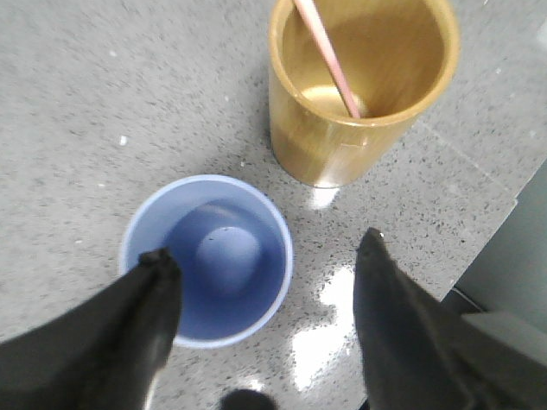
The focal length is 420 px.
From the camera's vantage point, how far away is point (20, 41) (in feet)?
1.042

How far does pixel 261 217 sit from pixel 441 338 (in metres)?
0.171

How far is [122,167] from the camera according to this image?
30.3 cm

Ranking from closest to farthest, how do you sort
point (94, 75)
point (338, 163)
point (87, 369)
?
point (87, 369) < point (338, 163) < point (94, 75)

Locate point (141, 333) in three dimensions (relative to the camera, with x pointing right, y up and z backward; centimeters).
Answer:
(-2.7, -2.7, -9.0)

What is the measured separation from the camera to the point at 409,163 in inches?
11.87

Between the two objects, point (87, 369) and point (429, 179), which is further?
point (429, 179)

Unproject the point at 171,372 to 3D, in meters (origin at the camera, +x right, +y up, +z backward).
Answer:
(-0.066, -0.108, -0.282)

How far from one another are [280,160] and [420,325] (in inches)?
8.47

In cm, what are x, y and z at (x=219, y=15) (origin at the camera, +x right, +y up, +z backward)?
(-4.1, 14.5, -32.0)

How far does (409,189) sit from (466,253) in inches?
2.25

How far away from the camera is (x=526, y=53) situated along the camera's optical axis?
1.027 ft

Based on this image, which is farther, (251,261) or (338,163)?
(251,261)

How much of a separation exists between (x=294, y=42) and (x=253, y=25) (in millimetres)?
117

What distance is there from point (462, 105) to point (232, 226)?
7.42 inches

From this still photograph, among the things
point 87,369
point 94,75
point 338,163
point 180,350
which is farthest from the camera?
point 94,75

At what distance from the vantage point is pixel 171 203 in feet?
0.680

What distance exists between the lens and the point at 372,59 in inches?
9.57

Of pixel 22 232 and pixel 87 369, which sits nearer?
pixel 87 369

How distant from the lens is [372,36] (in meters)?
0.227

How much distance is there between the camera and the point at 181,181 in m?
0.191

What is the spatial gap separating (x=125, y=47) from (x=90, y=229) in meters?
0.138

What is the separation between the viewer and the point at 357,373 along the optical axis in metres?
0.283
